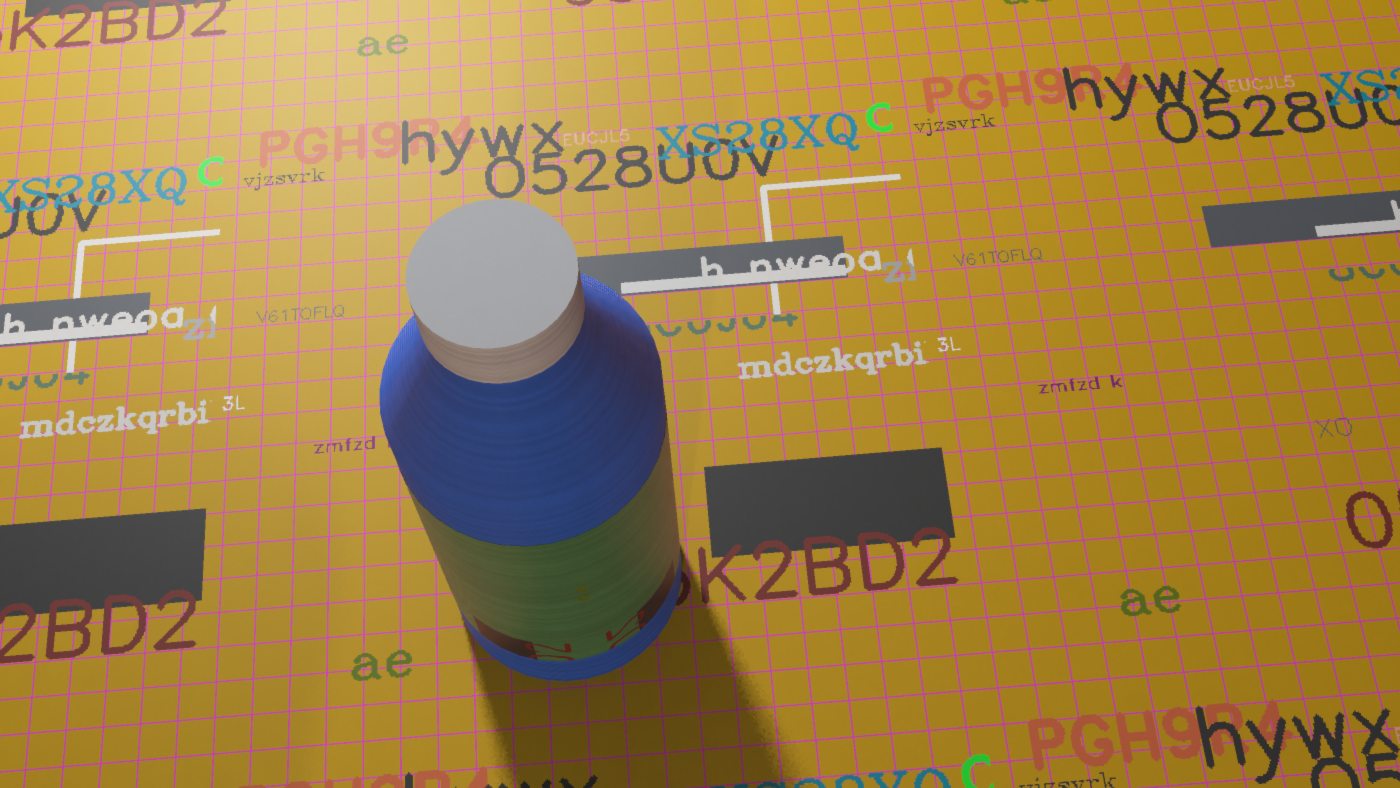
In this photo, of the spot at pixel (622, 288) and the bottle at (534, 443), the more distant one is the spot at pixel (622, 288).
In this photo, of the spot at pixel (532, 369) and the spot at pixel (185, 707), the more distant one is the spot at pixel (185, 707).
In this photo, of the spot at pixel (1, 160) and the spot at pixel (560, 246), the more distant one is the spot at pixel (1, 160).
In this photo, of the spot at pixel (1128, 86) and the spot at pixel (677, 612), the more distant one is the spot at pixel (1128, 86).
The spot at pixel (532, 369) and the spot at pixel (1128, 86) sit about 24.9 cm from each other.
Between the bottle at (534, 443) and the spot at pixel (185, 707), the distance is 14.9 cm.
